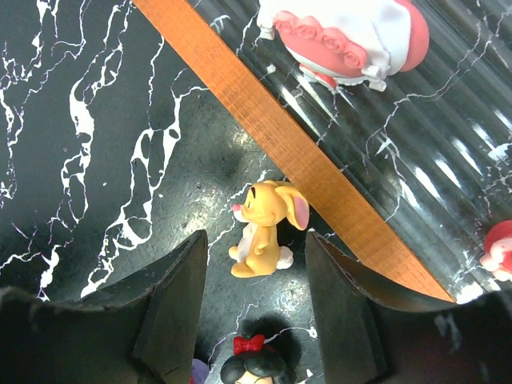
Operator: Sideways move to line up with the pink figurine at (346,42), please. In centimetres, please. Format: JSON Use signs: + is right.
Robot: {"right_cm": 2.7}
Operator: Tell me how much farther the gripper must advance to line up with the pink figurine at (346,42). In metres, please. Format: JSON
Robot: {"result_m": 0.009}
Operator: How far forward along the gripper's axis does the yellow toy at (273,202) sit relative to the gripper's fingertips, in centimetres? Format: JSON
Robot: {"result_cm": 1.3}
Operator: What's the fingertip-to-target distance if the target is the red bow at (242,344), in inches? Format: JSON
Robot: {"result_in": 2.6}
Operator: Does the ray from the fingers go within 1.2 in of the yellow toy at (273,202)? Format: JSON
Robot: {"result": true}
